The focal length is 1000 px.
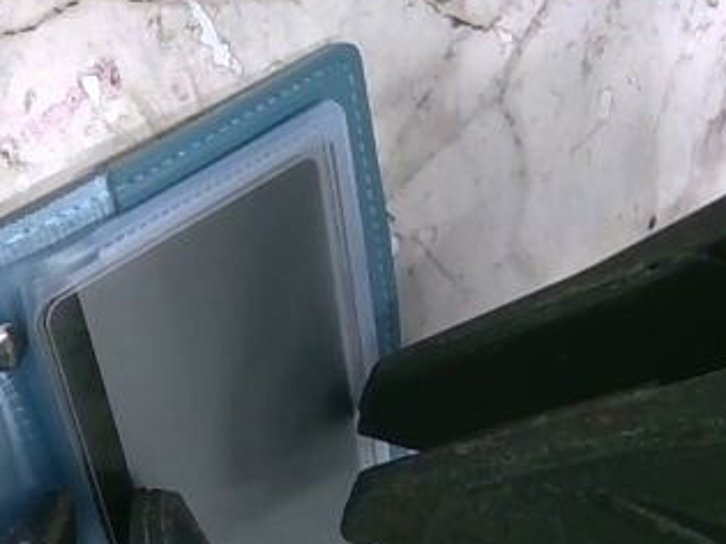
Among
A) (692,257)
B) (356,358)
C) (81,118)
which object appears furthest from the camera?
(356,358)

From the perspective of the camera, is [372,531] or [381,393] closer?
[372,531]

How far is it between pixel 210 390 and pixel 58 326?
0.032 m

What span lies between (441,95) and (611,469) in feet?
0.289

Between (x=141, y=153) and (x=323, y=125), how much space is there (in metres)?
0.037

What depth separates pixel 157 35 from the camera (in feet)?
0.476

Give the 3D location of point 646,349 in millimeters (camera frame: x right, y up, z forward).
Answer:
(44, -13, 170)

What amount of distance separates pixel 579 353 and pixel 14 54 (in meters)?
0.099

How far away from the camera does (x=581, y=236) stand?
0.858 feet

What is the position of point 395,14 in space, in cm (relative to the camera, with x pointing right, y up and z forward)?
(0.5, 4.5, 18.7)

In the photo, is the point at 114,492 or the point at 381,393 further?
the point at 381,393

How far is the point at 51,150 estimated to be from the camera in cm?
13.4

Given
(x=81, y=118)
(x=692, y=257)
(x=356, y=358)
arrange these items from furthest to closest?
1. (x=356, y=358)
2. (x=692, y=257)
3. (x=81, y=118)

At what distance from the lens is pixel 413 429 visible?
17.8cm

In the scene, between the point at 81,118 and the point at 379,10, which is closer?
the point at 81,118

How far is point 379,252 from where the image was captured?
0.622 ft

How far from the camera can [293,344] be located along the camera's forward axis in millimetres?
169

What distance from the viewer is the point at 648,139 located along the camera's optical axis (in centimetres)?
27.8

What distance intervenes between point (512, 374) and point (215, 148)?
0.204ft

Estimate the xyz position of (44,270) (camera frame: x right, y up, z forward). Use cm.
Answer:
(-4.2, 0.0, 13.0)

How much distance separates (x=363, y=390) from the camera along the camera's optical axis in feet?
0.612

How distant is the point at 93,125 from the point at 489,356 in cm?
7.5

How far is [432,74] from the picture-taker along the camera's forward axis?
19.9 centimetres
